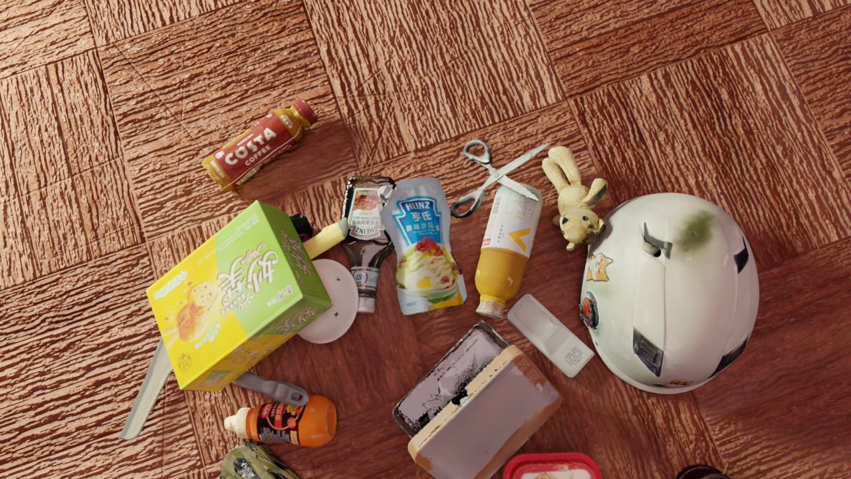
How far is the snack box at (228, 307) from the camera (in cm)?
78.8
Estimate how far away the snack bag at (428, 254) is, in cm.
85.4
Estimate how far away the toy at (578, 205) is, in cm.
84.8
